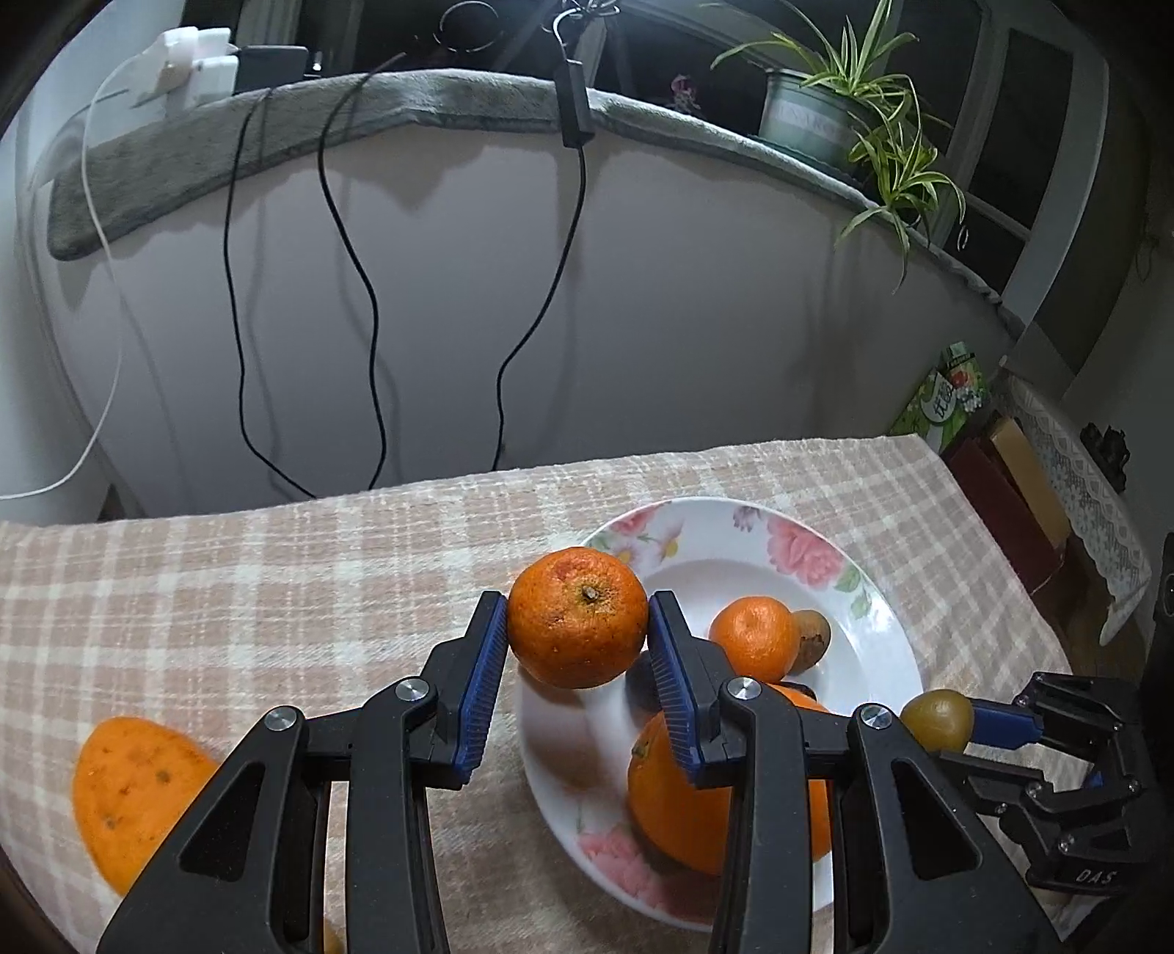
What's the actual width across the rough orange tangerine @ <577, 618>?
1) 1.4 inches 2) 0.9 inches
1)
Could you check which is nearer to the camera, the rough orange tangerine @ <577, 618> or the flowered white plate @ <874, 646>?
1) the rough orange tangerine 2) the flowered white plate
1)
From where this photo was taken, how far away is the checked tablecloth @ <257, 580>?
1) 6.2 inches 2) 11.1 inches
1)
